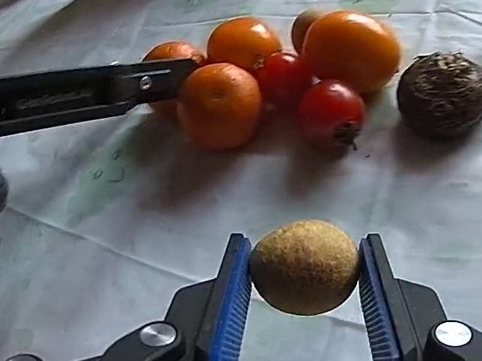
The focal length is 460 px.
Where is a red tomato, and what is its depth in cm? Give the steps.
Position in the image: (328, 111)
Edge pixels: (299, 103), (361, 127)
Span in pixels = √((361 - 299)² + (127 - 103)²) = 66 px
Real span ≈ 2.7 cm
Distance from the camera = focal length · real span / span in pixels = 460 · 2.7 / 66 = 18.8 cm
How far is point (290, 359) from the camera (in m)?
0.136
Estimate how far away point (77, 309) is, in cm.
17.1
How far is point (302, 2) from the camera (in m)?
0.294
